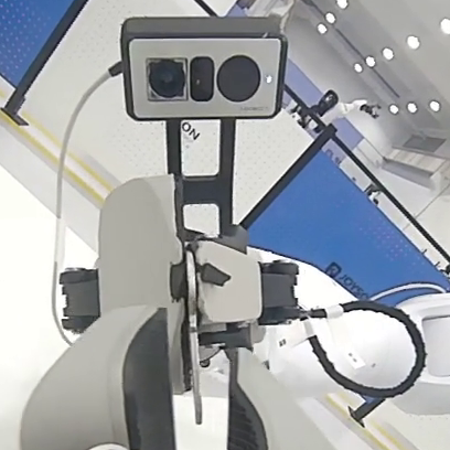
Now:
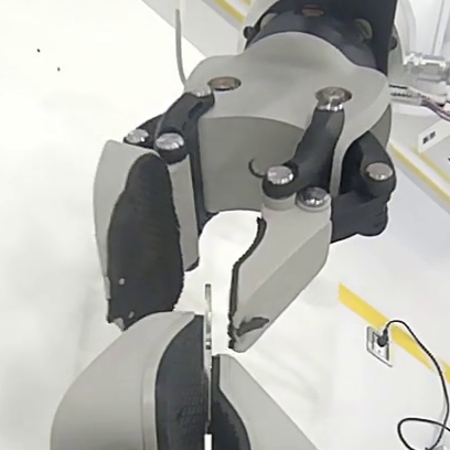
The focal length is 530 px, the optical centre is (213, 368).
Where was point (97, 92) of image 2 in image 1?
[28, 297]
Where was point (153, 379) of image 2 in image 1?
moved
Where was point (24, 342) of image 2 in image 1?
out of view
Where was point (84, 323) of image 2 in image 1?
out of view
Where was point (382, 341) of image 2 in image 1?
out of view
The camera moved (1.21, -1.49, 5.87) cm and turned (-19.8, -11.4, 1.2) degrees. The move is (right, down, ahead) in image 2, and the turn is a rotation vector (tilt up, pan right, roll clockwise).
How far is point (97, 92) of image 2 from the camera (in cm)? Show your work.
In image 1: (28, 297)
Lens distortion: too large to triangulate
Estimated depth ≈ 42.5 cm
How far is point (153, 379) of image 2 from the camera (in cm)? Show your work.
In image 1: it moved, so can't triangulate
Estimated depth ≈ 10.4 cm
